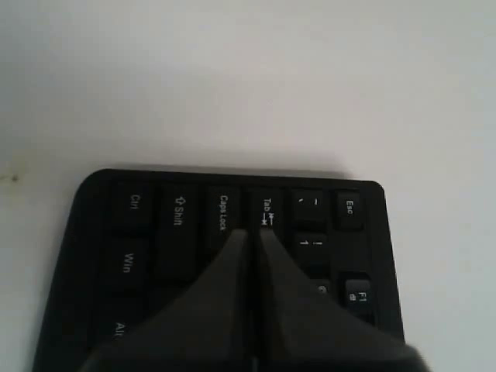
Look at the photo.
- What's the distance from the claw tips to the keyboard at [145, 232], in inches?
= 2.4
